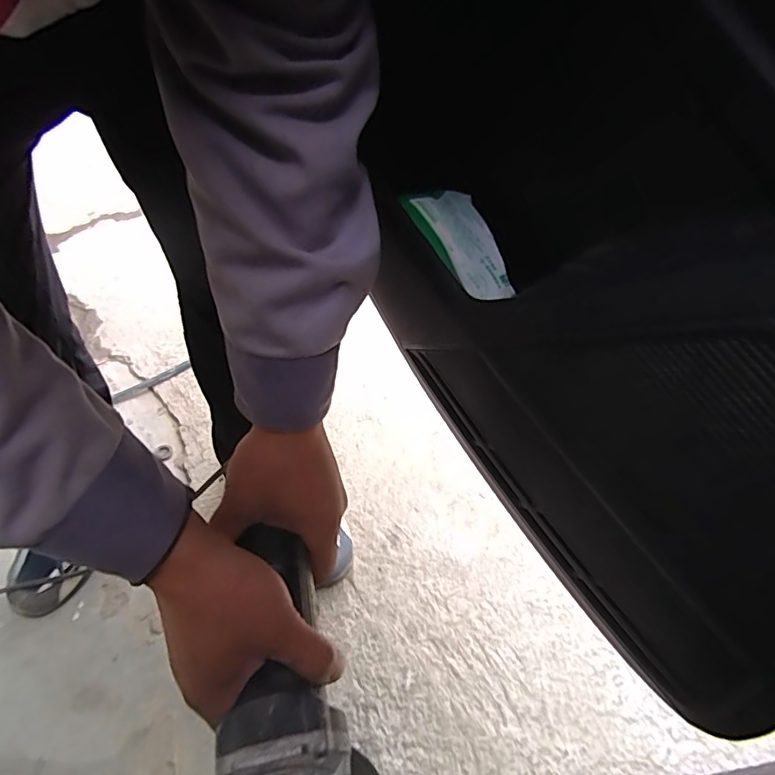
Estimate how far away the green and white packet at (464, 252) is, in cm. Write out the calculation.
Endpoints: (430, 192), (508, 299)
Real size ≈ 9.1 cm
Apparent size = √((508 - 430)² + (299 - 192)²) = 132 px
Focal length ≈ 520 px
Distance from the camera = focal length × real size / apparent size = 520 × 9.1 / 132 = 35.8 cm
